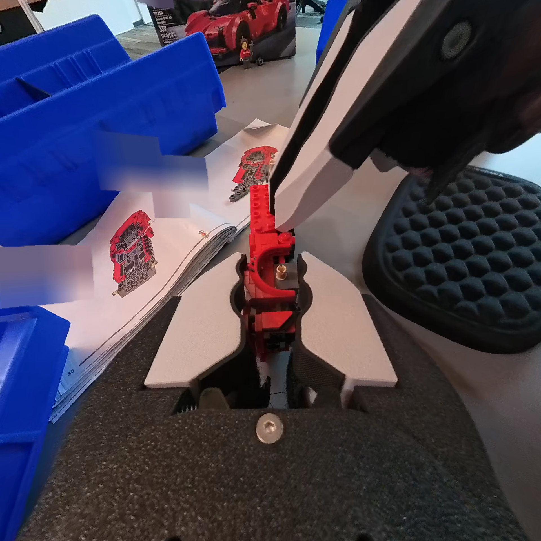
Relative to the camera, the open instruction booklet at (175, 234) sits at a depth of 20.4 cm.
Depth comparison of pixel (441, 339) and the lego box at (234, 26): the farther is the lego box at (234, 26).
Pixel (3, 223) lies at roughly 19.4 cm from the camera.
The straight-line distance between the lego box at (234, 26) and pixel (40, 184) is 46.0 cm.
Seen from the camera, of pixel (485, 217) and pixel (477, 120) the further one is pixel (485, 217).
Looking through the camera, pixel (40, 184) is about 19.9 cm away.
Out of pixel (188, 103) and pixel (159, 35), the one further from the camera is pixel (159, 35).
